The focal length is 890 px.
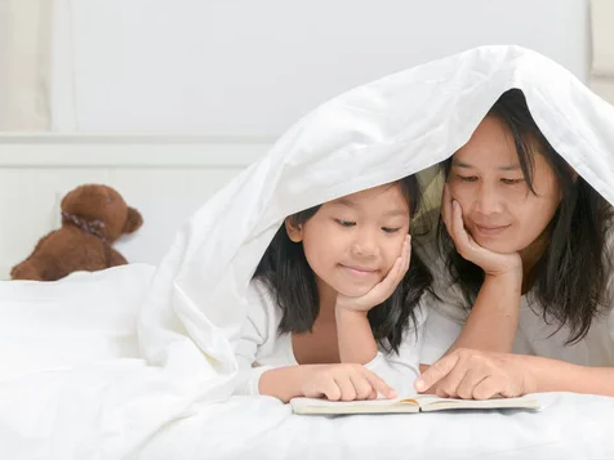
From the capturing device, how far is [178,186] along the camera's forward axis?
7.53 ft

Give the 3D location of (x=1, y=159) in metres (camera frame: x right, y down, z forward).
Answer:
(-0.79, -0.18, 2.33)

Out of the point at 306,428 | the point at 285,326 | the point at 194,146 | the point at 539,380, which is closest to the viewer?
the point at 306,428

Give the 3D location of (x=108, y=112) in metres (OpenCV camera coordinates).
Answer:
(-0.53, -0.31, 2.40)

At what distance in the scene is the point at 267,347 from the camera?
146cm

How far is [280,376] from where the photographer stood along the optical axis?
1.26 meters

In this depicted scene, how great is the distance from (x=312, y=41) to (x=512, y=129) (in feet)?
3.70

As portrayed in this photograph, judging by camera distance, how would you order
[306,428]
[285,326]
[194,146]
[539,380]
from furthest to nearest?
[194,146]
[285,326]
[539,380]
[306,428]

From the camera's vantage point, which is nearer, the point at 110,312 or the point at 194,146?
the point at 110,312

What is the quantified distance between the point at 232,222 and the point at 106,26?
1312mm

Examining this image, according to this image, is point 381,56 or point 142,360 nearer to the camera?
point 142,360

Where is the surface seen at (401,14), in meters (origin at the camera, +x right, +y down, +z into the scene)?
(0.25, -0.57, 2.36)

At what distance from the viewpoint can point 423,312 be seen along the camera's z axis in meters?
1.52

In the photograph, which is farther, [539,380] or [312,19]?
[312,19]

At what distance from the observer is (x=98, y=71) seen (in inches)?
94.4

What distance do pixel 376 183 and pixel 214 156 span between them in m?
1.05

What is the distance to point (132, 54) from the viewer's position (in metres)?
2.39

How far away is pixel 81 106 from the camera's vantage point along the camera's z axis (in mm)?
2405

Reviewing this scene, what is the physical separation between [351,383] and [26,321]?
667 millimetres

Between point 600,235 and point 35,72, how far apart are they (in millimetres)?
1598

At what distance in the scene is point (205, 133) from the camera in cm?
225

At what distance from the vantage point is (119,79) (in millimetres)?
2392
